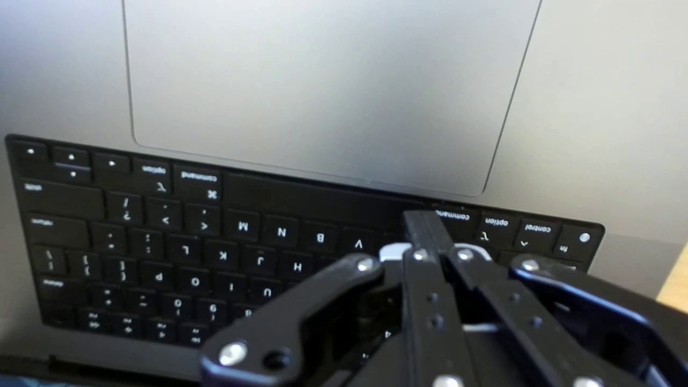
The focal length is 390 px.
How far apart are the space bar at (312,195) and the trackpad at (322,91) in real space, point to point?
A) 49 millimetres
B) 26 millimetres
A

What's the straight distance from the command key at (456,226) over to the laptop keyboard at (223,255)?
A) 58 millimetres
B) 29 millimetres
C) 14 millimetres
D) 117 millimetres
D

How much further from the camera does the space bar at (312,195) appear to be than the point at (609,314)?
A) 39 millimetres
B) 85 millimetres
B

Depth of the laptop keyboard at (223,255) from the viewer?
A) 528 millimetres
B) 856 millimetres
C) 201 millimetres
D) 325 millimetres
C

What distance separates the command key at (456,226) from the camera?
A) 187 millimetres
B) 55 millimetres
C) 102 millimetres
A

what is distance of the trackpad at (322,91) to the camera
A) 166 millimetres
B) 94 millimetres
A

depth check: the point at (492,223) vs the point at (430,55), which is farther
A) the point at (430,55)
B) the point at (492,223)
B

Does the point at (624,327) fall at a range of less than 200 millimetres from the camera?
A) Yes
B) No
A

